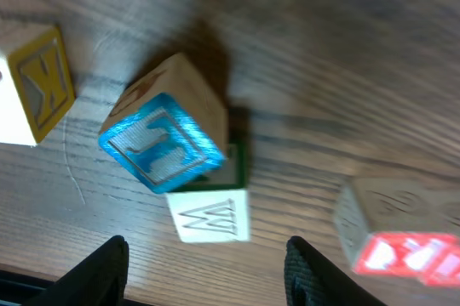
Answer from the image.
<question>How do I reposition the tool tip sideways and up or down so it's aimed at the yellow cube at pixel (2, 97)? Tell me briefly.</question>
<answer>5.6 cm left and 5.2 cm up in the gripper frame.</answer>
<question>How much reach is still needed along the approach axis to get level with the yellow cube at pixel (2, 97)? Tell me briefly.</question>
<answer>Still 0.5 cm.</answer>
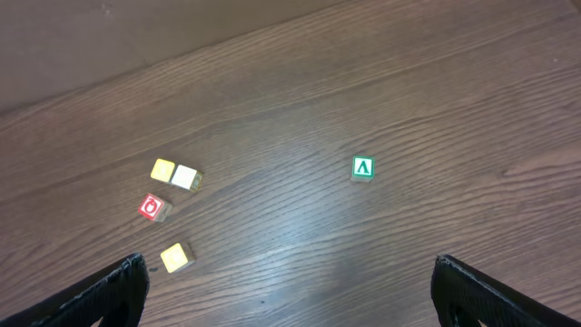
<question>How much reach is still needed along the approach axis to get level with the yellow cube at pixel (178, 258)? Tell me briefly.</question>
<answer>Still 23.6 cm.</answer>
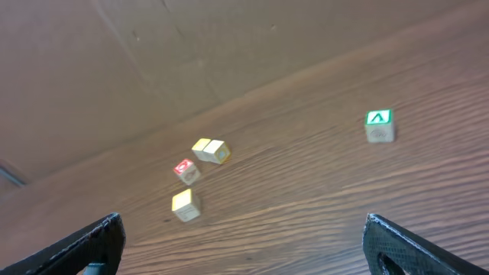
<question>How much reach is still needed along the approach axis to get level with the yellow cube at pixel (186, 205)? Tell me briefly.</question>
<answer>Still 20.4 cm.</answer>
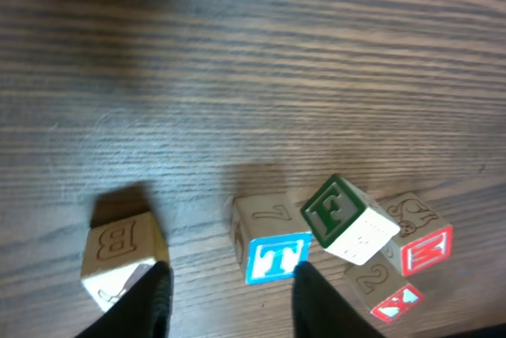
<question>How much reach is still needed along the approach axis to get level with the teal-faced block at pixel (353, 226)? Tell me briefly.</question>
<answer>Still 4.4 cm.</answer>
